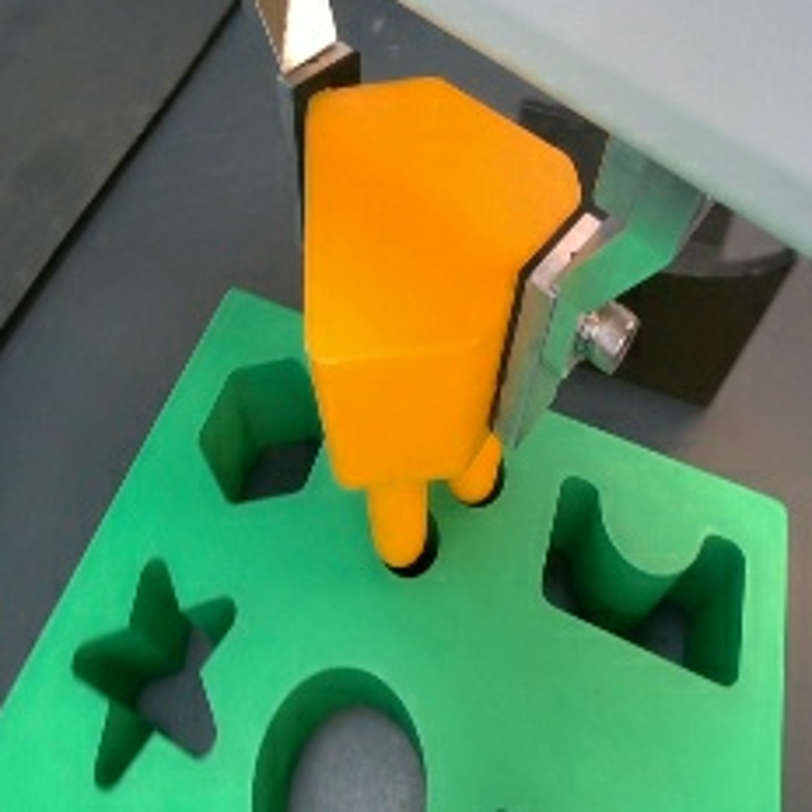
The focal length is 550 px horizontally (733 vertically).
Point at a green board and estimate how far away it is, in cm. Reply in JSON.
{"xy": [533, 680], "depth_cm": 17.3}
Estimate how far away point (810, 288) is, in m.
0.29
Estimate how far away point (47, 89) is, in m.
0.33
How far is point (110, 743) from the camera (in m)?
0.18
